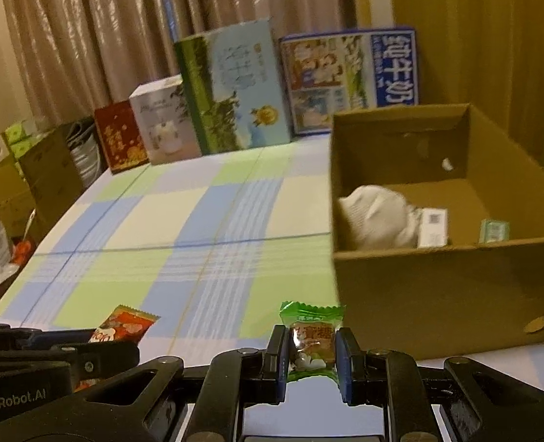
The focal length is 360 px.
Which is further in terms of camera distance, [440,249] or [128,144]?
[128,144]

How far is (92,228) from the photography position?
0.656 meters

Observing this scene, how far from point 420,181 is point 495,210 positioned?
0.145 m

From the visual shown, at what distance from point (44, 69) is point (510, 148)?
2208 millimetres

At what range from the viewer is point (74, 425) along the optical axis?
5.4cm

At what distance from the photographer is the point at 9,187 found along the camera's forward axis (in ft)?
3.796

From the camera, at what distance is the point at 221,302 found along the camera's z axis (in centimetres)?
42.4

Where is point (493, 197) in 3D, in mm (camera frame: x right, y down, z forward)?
(296, -36, 427)

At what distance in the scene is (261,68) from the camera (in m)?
0.696

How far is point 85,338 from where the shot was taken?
191 mm

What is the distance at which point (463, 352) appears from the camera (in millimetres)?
282

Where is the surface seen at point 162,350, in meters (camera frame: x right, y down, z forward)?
(-0.124, 0.140, 0.374)

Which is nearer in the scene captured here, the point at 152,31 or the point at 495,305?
the point at 495,305

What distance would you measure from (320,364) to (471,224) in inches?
16.16

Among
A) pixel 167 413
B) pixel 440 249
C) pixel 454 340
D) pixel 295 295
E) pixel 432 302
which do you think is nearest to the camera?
pixel 167 413

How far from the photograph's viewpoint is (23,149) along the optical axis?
4.506 feet

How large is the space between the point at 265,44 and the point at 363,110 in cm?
28.9

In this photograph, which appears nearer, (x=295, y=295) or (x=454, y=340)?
(x=454, y=340)

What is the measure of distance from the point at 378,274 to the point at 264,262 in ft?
0.785

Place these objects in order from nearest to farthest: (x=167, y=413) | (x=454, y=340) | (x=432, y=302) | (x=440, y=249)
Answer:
(x=167, y=413) → (x=440, y=249) → (x=432, y=302) → (x=454, y=340)

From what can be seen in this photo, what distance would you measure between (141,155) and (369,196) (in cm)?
66.0

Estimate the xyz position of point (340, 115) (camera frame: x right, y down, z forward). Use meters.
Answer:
(0.097, -0.154, 0.509)

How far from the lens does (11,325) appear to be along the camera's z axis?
1.503 feet
